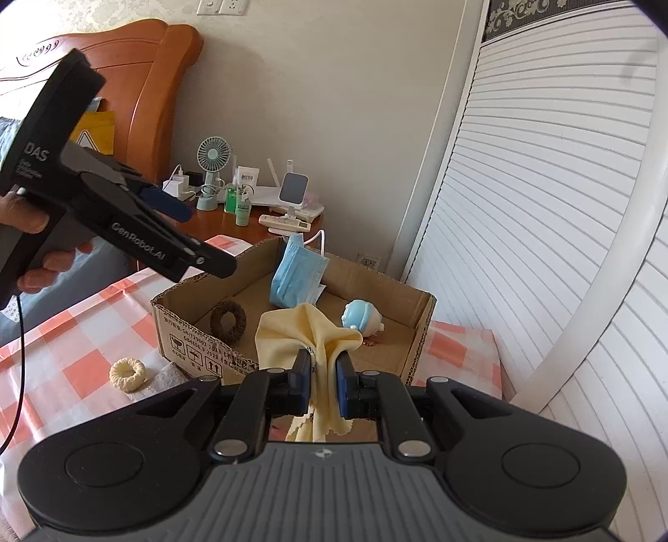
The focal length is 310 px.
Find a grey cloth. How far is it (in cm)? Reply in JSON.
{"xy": [166, 377], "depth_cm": 27.8}
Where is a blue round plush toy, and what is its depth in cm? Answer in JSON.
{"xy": [360, 319], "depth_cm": 37.5}
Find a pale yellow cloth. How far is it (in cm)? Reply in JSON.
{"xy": [301, 338], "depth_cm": 14.4}
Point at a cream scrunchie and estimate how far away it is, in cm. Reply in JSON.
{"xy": [127, 373], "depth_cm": 27.2}
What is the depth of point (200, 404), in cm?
7.1
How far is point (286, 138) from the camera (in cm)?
90.7
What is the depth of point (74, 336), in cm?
29.3
